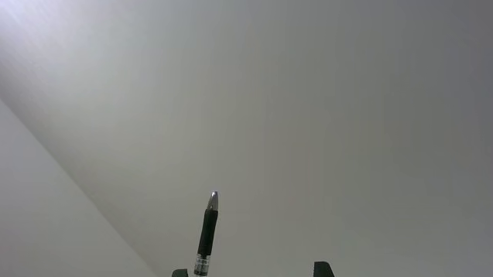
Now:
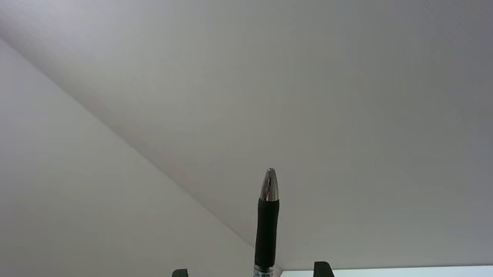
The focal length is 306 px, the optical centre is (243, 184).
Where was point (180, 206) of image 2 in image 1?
[123, 259]
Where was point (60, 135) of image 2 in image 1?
[19, 173]
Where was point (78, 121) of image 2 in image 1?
[41, 163]
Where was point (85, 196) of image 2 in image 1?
[28, 235]
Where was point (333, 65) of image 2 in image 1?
[272, 153]
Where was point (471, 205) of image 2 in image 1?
[366, 273]
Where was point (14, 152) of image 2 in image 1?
out of view
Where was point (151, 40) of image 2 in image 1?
[135, 110]
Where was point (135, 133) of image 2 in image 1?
[95, 183]
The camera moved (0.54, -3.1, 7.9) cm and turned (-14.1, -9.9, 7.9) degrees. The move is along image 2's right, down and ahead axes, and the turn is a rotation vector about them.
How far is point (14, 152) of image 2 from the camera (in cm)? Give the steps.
Match in image 1: out of view, so can't triangulate
Depth by eye ≈ 61.1 cm
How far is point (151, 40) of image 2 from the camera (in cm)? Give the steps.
Match in image 1: (135, 110)
Lens distortion: small
With the camera's turn undone = (135, 110) rotated by (14.1, 9.9, -7.9) degrees = (170, 43)
Disparity in x = 170 - 151 = 19 px
Pixels from centre = 170 - 243 = -73 px
Depth = (focal length · move right - pixels from centre · move ahead) / disparity = (306 · 0.54 - (-73) · 7.9) / 19 = (165.24 - (-576.7)) / 19 = 741.94 / 19 = 39.0 cm
